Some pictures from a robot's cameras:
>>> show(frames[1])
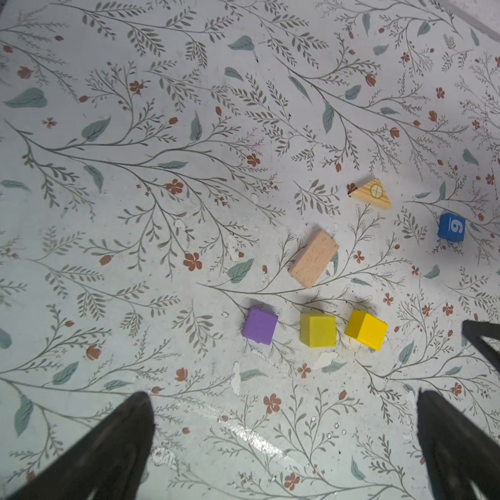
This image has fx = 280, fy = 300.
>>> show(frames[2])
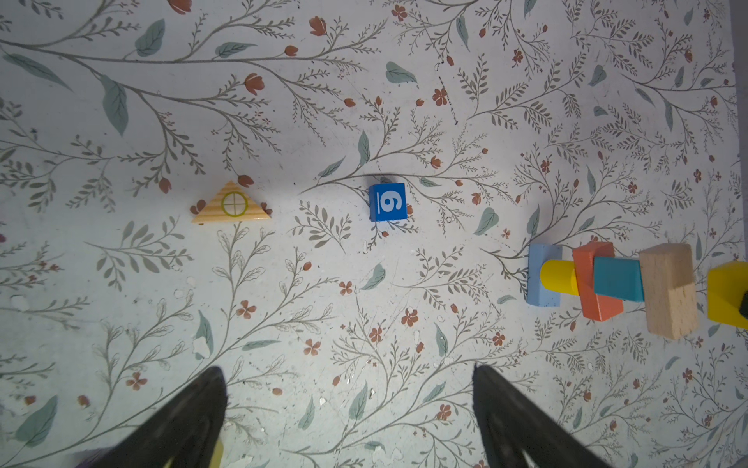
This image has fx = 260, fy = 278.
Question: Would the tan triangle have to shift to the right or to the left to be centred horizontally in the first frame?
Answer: left

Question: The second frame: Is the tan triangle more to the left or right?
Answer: left

